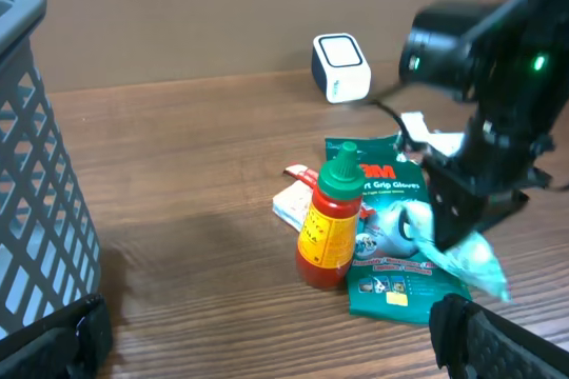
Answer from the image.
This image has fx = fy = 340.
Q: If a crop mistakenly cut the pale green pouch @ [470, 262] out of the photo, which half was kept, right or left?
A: left
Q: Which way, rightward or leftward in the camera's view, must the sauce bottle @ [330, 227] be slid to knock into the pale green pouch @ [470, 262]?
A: rightward
